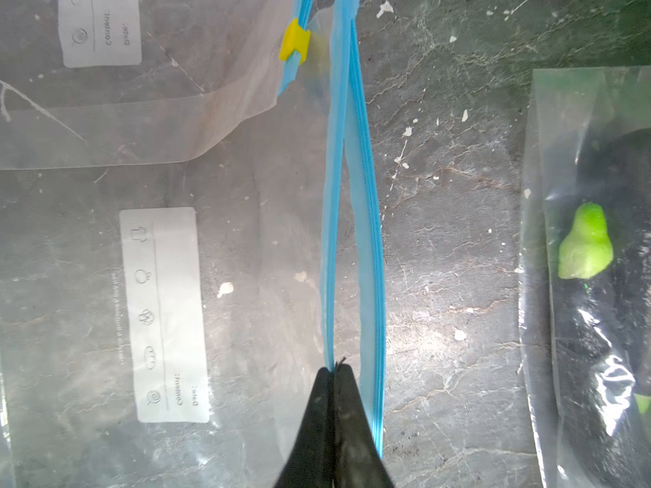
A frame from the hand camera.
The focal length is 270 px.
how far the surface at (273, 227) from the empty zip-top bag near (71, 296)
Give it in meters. Around 0.146 m
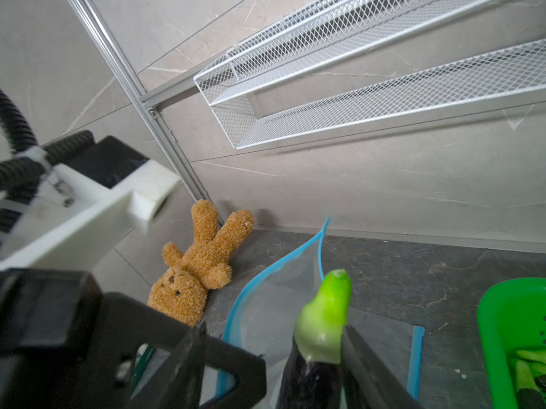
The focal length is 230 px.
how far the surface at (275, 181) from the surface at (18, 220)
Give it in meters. Around 0.523 m
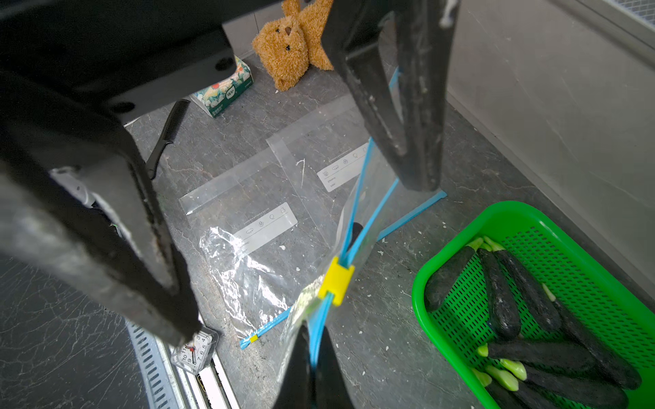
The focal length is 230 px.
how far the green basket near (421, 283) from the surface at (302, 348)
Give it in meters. Around 0.322 m
